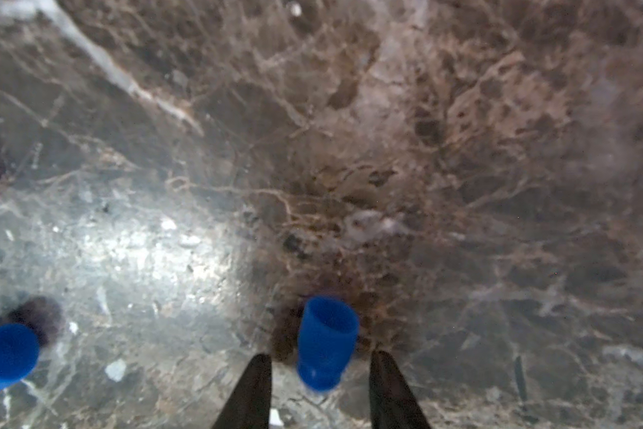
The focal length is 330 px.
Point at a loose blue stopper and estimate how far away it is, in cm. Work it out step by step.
Pixel: (328, 340)
Endpoints: (297, 338), (353, 351)
Size in the image = √((353 − 297)² + (351 − 338)²) = 57 px
Actual size ≈ 1.5 cm
Distance = focal length × actual size / size in the image = 330 × 1.5 / 57 = 8.7 cm
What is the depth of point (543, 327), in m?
0.099
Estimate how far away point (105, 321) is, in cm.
10.0
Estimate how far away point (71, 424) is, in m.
0.110
